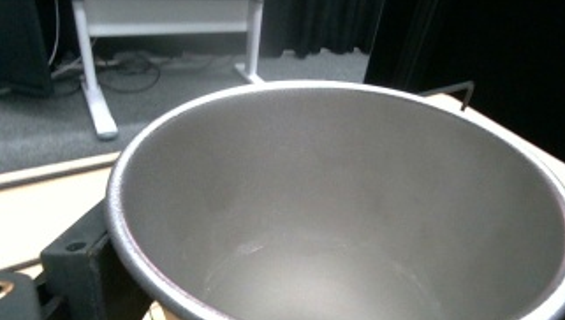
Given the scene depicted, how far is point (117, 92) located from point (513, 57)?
1477 millimetres

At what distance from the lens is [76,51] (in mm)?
1756

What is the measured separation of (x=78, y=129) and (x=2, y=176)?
4.030 feet

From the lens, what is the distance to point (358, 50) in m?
2.464

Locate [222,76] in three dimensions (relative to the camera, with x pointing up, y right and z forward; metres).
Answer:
(0.411, -0.294, 1.902)

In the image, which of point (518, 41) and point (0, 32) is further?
point (0, 32)

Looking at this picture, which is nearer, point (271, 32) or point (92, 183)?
point (92, 183)

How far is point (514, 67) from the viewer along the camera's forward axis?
43.84 inches

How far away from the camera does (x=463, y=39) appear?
4.147ft

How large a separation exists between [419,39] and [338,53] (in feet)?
3.726

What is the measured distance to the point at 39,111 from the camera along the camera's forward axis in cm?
146.1

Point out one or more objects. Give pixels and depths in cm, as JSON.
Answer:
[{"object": "orange steel-lined cup", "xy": [345, 252], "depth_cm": 12.7}]

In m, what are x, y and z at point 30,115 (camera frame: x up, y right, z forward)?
(0.167, -0.939, 1.433)

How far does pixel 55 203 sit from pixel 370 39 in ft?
7.853

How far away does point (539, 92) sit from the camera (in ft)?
3.476

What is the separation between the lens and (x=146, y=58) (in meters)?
1.929

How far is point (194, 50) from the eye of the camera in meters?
2.057

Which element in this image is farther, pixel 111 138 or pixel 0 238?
pixel 111 138
